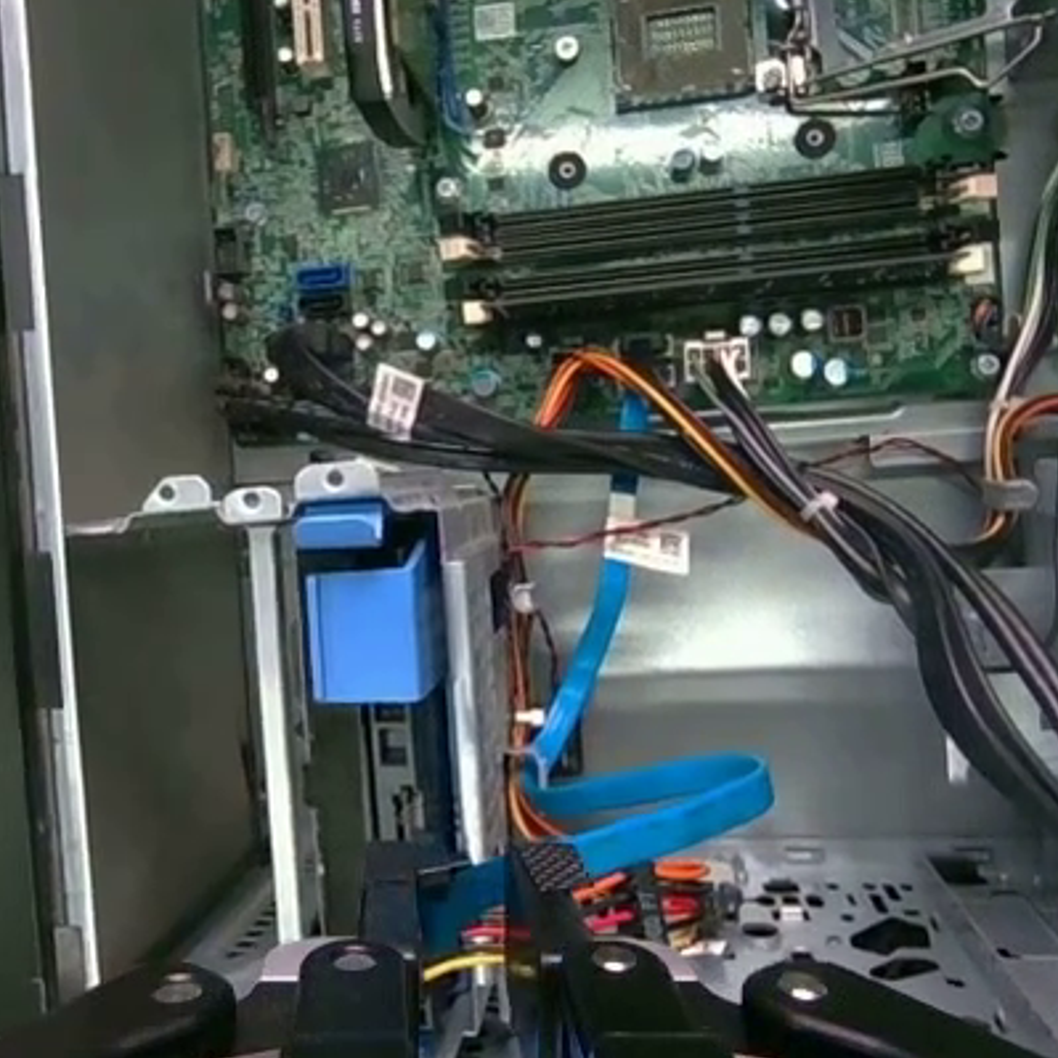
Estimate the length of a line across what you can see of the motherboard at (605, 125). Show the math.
True span ≈ 25.1 cm
Opposite edges: (210, 125), (1000, 125)
Apparent span = 1000 − 210 = 790 px
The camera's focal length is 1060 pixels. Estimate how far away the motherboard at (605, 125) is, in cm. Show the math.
Depth = focal length × true span ÷ apparent span = 1060 × 25.1 ÷ 790 = 33.7 cm
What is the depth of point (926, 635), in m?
0.240
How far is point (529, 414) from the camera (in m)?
0.342
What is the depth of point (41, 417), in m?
0.213
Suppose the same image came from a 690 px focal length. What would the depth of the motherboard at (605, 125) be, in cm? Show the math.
Depth = focal length × true span ÷ apparent span = 690 × 25.1 ÷ 790 = 21.9 cm
